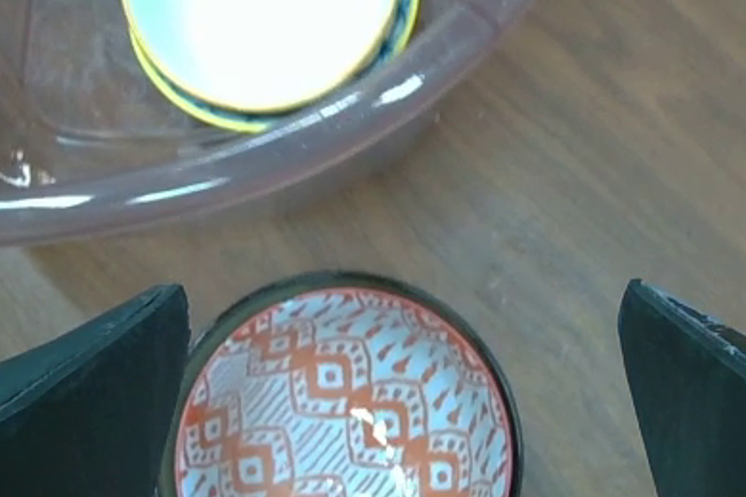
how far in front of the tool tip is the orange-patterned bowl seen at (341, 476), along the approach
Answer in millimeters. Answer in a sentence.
The fingertips would draw even with the orange-patterned bowl after a forward move of 30 millimeters.
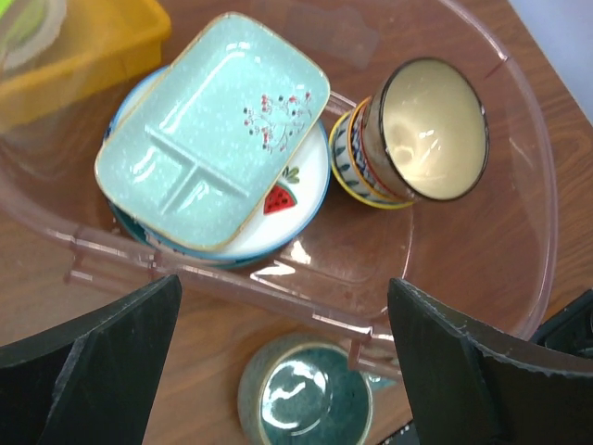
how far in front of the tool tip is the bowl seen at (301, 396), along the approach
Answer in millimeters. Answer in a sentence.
The fingertips would draw even with the bowl seen at (301, 396) after a forward move of 25 millimeters.
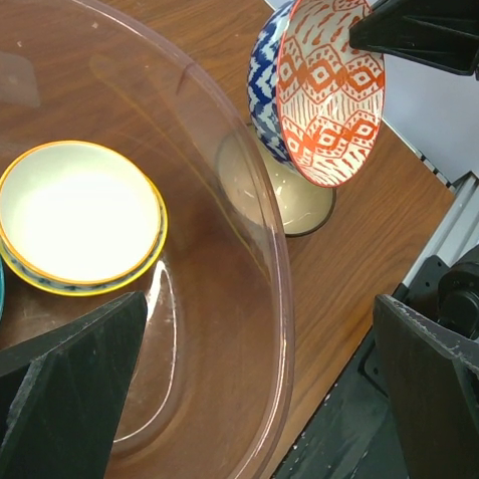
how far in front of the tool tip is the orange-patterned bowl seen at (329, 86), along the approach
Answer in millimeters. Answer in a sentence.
The fingertips would draw even with the orange-patterned bowl after a forward move of 174 millimeters.
